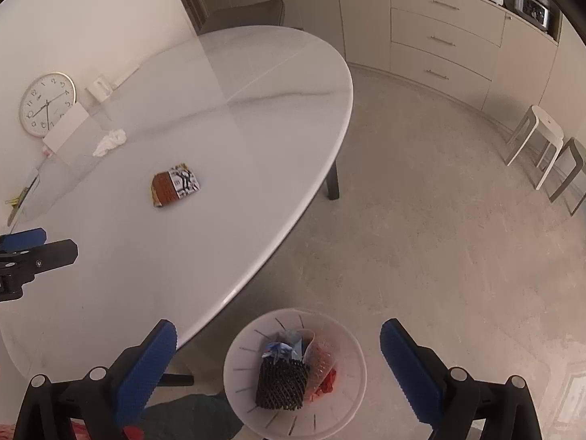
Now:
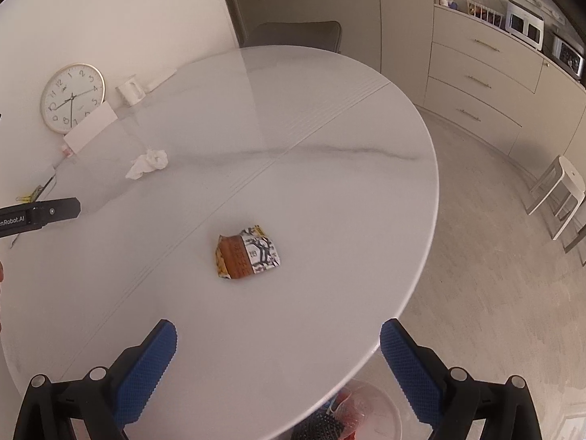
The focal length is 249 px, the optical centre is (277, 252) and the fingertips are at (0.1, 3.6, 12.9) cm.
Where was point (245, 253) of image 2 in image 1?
[171, 183]
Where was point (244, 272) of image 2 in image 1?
[171, 198]
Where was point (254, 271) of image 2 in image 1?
[178, 196]
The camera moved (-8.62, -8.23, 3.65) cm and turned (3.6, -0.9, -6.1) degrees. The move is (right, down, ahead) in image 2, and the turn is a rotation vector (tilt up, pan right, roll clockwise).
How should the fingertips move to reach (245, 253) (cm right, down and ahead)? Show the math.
Match in image 1: (171, 183)
Lens distortion: too large to triangulate
Depth ≈ 25.0 cm
Right of the camera = (x - centre x) * depth / focal length = (245 - 277) * 25.0 / 249 = -3.2 cm
Down from the camera = (y - centre y) * depth / focal length = (253 - 252) * 25.0 / 249 = 0.1 cm
Offset = (right, down, depth) - fingertips = (-3.2, 0.1, 25.0) - (0.1, 3.6, 12.9) = (-3.3, -3.5, 12.1) cm
Between the fingers? no
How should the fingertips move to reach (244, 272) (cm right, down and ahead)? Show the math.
Match in image 1: (171, 198)
Lens distortion: too large to triangulate
Depth ≈ 25.1 cm
Right of the camera = (x - centre x) * depth / focal length = (244 - 277) * 25.1 / 249 = -3.3 cm
Down from the camera = (y - centre y) * depth / focal length = (272 - 252) * 25.1 / 249 = 2.0 cm
Offset = (right, down, depth) - fingertips = (-3.3, 2.0, 25.1) - (0.1, 3.6, 12.9) = (-3.4, -1.6, 12.2) cm
Between the fingers? no
